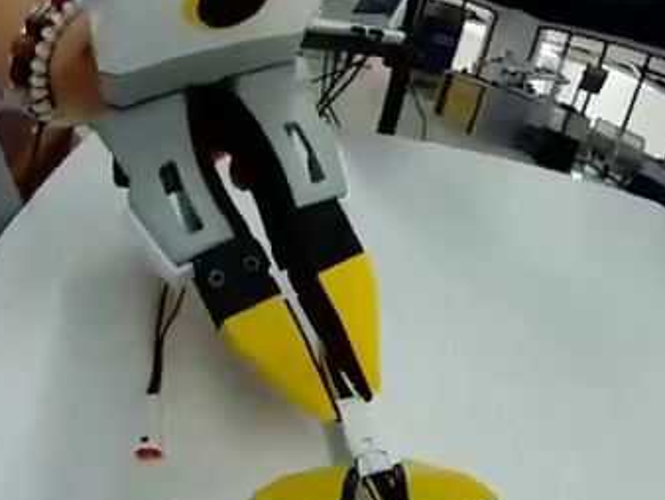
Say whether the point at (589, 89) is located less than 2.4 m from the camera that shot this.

no

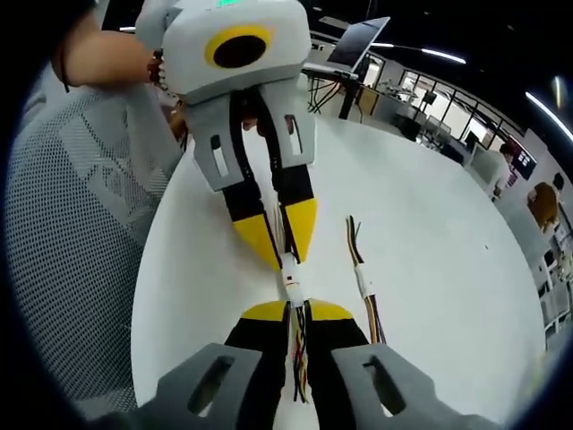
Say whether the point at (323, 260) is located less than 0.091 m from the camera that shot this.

no

